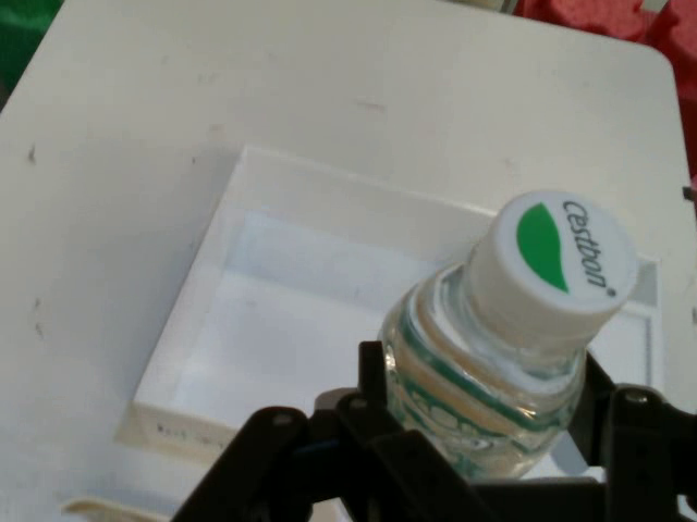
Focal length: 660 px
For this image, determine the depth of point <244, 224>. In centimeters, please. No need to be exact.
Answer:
51 centimeters.
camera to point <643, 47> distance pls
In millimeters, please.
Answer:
725 millimeters.
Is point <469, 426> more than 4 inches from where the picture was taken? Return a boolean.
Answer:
True
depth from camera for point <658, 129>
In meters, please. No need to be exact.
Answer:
0.65 meters.
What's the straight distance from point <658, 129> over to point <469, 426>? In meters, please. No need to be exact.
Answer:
0.59 meters.
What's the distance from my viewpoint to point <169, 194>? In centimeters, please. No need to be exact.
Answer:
53 centimeters.
